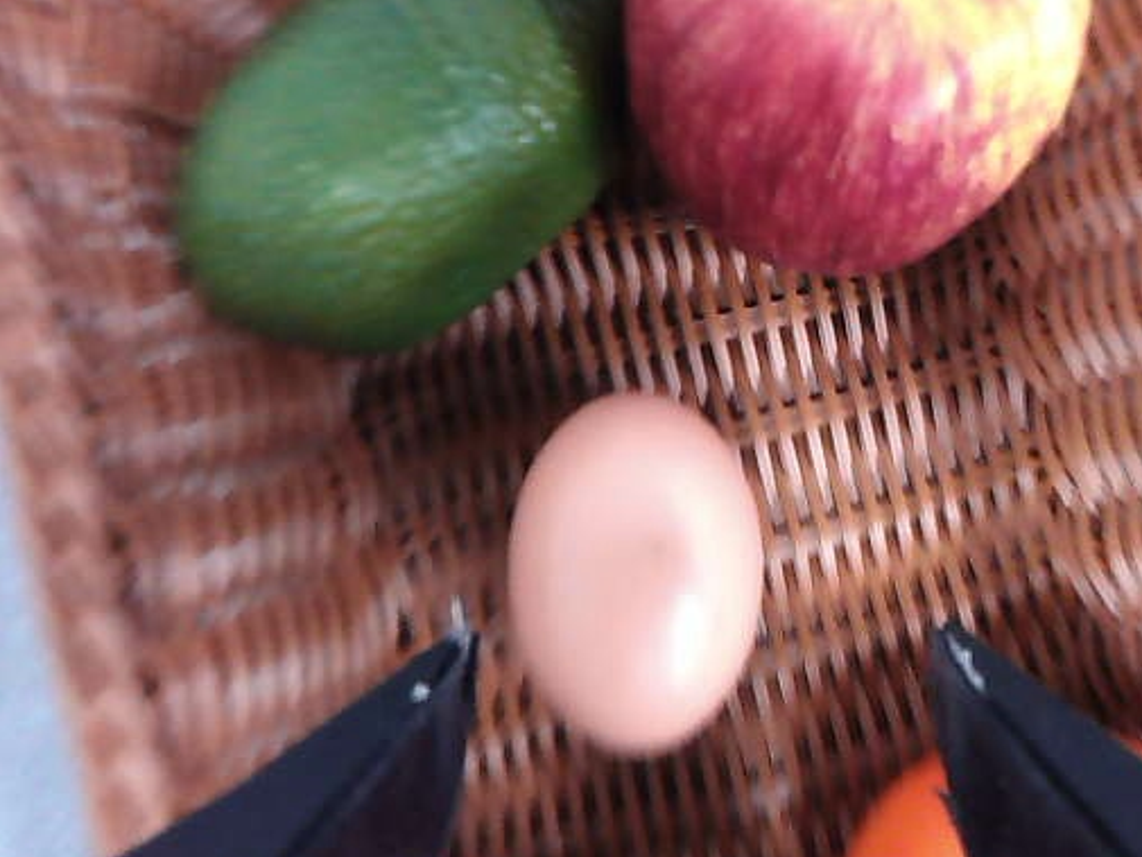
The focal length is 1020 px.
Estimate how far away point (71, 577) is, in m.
0.15
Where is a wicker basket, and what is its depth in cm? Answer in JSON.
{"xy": [1100, 435], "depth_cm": 19.0}
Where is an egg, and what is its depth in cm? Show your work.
Location: (636, 559)
Edges: (622, 751), (647, 397)
Apparent size = sqrt((647 - 622)**2 + (751 - 397)**2) = 355 px
True size ~ 5.9 cm
Distance from the camera = focal length * true size / apparent size = 1020 * 5.9 / 355 = 17.0 cm
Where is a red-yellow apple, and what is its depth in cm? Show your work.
Location: (858, 39)
Edges: (632, 72), (1077, 72)
Apparent size = 1077 - 632 = 445 px
True size ~ 6.5 cm
Distance from the camera = focal length * true size / apparent size = 1020 * 6.5 / 445 = 14.9 cm
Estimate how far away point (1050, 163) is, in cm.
18.8
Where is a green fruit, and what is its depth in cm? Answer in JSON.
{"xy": [417, 130], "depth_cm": 15.2}
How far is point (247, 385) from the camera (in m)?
0.18
